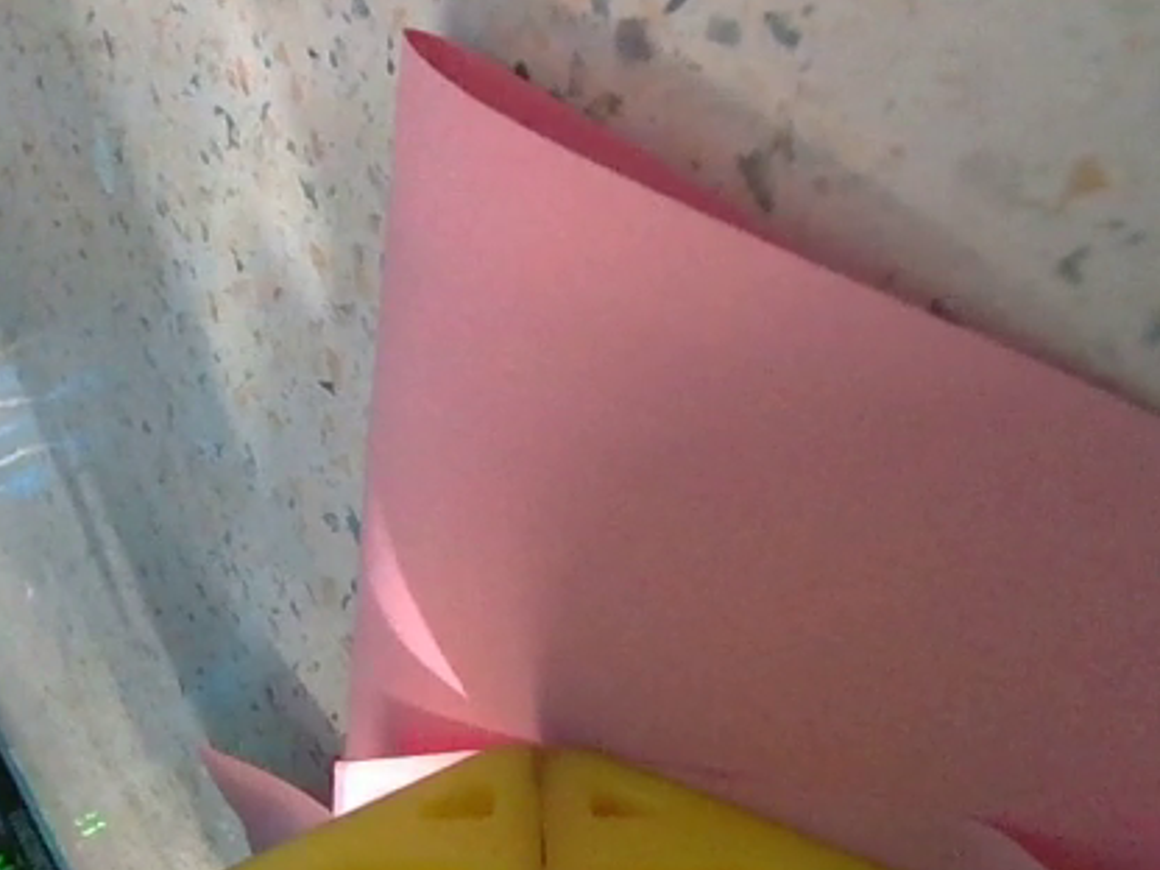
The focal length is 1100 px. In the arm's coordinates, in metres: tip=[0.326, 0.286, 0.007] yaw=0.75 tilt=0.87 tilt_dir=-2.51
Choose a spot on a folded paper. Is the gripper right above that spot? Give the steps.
Folded paper: pixel (812, 497)
Spot straight below the gripper: (583, 784)
Offset right in the picture ~ 0.025 m
Offset up in the picture ~ 0.038 m
Picture right, in the arm's axes = (cos(yaw), sin(yaw)) = (cos(0.75), sin(0.75)) = (0.732, 0.682)
Picture up, in the arm's axes = (-sin(yaw), cos(yaw)) = (-0.682, 0.732)
Move = offset right * picture right + offset up * picture up = 0.025 * (0.732, 0.682) + 0.038 * (-0.682, 0.732) = (-0.008, 0.045) m
Goal = tip + move = (0.326, 0.286) + (-0.008, 0.045) = (0.318, 0.331) m
Length of the move = sqrt((-0.008)**2 + 0.045**2) = 0.046 m
Lined up (within 0.02 m)? 0.046 >= 0.02, so no
